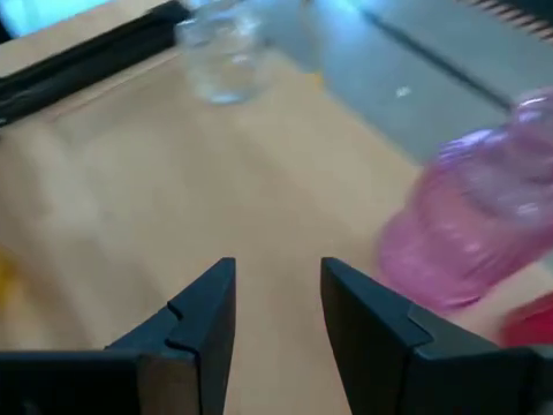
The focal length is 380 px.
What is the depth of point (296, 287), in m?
0.228
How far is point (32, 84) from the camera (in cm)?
54.2
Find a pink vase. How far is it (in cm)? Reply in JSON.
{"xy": [495, 206], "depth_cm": 14.7}
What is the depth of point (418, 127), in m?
1.554
